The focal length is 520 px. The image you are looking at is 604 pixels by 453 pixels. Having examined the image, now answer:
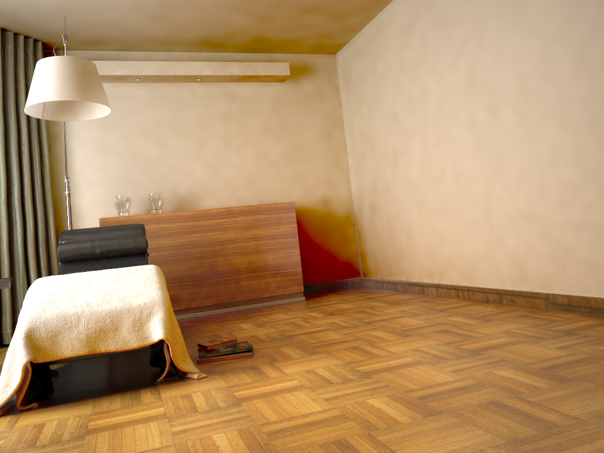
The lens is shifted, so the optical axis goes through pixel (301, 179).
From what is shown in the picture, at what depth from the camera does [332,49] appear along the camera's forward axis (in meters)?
5.44

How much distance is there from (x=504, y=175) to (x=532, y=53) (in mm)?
762

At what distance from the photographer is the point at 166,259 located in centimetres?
434

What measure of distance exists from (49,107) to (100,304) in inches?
54.8

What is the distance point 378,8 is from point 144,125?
2.38 metres

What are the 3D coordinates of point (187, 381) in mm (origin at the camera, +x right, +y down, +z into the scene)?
(-502, 883, 2280)

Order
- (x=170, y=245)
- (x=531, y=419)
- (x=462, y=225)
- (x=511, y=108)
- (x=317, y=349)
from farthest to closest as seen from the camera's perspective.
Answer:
(x=170, y=245)
(x=462, y=225)
(x=511, y=108)
(x=317, y=349)
(x=531, y=419)

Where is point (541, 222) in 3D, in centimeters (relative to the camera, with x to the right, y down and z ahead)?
(139, 25, 303)

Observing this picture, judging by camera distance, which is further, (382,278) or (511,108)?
(382,278)

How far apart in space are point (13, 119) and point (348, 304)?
3.04m

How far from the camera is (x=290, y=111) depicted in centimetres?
535

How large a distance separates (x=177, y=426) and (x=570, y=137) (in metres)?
2.38

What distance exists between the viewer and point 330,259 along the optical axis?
5.27m

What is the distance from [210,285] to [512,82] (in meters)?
2.83

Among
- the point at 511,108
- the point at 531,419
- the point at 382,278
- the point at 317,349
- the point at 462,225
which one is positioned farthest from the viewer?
the point at 382,278

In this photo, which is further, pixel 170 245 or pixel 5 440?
pixel 170 245

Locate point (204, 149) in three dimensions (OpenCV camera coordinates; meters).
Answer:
(-0.94, -0.29, 5.01)

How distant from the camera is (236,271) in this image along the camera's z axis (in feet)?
14.8

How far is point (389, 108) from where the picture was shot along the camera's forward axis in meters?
4.60

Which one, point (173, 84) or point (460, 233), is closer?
point (460, 233)

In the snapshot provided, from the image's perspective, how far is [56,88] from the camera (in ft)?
9.00

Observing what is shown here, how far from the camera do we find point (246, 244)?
15.0 ft

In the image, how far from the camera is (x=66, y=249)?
3.42m
